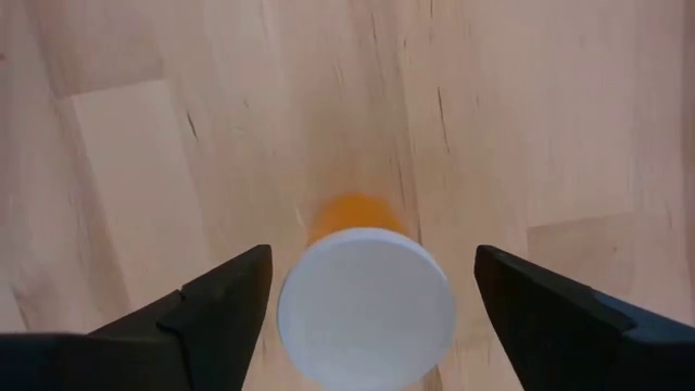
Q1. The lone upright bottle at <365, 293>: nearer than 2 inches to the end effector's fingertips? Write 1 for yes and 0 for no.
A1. 1

